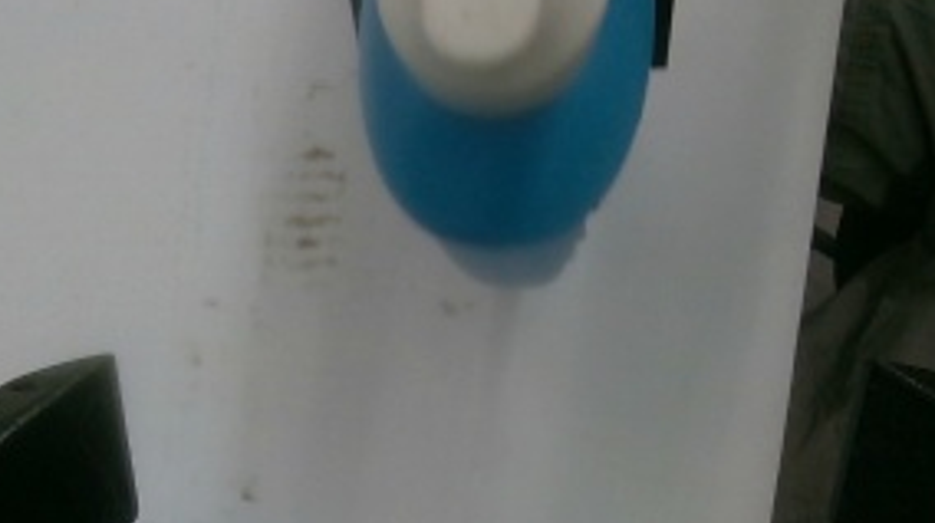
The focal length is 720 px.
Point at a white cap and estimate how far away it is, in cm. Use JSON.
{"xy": [492, 21], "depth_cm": 9.1}
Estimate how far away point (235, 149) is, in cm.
37.0
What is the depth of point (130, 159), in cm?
38.0
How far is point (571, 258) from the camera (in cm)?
34.3
